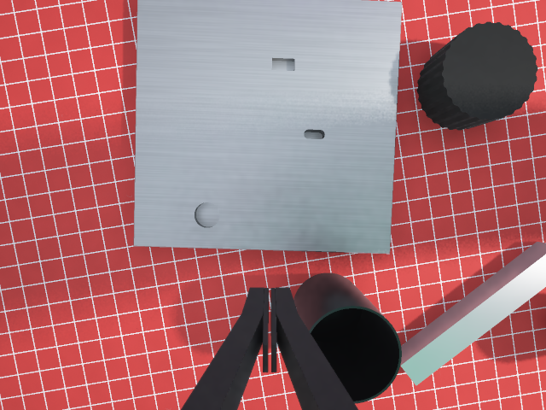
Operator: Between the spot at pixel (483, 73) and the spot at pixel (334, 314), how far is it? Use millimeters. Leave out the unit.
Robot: 176
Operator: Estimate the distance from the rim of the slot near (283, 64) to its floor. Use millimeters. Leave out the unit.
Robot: 4
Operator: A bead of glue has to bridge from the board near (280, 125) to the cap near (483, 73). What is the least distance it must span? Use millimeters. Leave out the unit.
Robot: 17
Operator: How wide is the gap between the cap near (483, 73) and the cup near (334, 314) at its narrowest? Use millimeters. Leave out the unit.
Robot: 123
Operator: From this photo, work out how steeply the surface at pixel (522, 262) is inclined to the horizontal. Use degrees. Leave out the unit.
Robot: 90
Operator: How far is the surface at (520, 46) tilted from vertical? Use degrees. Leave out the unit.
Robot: 90
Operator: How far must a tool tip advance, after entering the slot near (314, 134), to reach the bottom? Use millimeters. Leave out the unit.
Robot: 9
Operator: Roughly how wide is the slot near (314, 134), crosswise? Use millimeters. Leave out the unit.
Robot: 6
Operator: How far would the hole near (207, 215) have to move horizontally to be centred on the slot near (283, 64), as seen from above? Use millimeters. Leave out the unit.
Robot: 109
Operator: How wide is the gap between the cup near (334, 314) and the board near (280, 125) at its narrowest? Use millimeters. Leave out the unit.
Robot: 16
